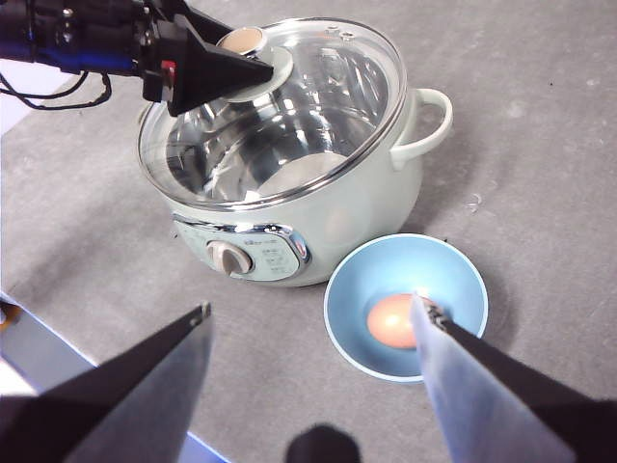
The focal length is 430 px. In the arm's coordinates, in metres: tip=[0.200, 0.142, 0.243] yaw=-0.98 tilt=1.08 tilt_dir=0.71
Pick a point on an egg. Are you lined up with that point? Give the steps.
Egg: at (390, 320)
Spot straight below the gripper: below the image
Offset right in the image ≈ 0.018 m
Offset up in the image ≈ 0.099 m
Image right, in the arm's axes = (cos(yaw), sin(yaw)) = (cos(-0.98), sin(-0.98)) = (0.557, -0.830)
Image up, in the arm's axes = (-sin(yaw), cos(yaw)) = (0.830, 0.557)
Move = offset right * image right + offset up * image up = 0.018 * (0.557, -0.830) + 0.099 * (0.830, 0.557) = (0.092, 0.040) m
New position = tip + move = (0.200, 0.142) + (0.092, 0.040) = (0.292, 0.182) m
Length of the move = sqrt(0.092^2 + 0.040^2) = 0.100 m
Lined up (within 0.02 m)? 0.100 >= 0.02, so no
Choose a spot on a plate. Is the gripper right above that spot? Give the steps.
Plate: at (453, 270)
Spot straight below the gripper: below the image
Offset right in the image ≈ 0.072 m
Offset up in the image ≈ 0.135 m
Image right, in the arm's axes = (cos(yaw), sin(yaw)) = (cos(-0.98), sin(-0.98)) = (0.557, -0.830)
Image up, in the arm's axes = (-sin(yaw), cos(yaw)) = (0.830, 0.557)
Move = offset right * image right + offset up * image up = 0.072 * (0.557, -0.830) + 0.135 * (0.830, 0.557) = (0.152, 0.015) m
New position = tip + move = (0.200, 0.142) + (0.152, 0.015) = (0.352, 0.157) m
Length of the move = sqrt(0.152^2 + 0.015^2) = 0.153 m
Lined up (within 0.02 m)? 0.153 >= 0.02, so no
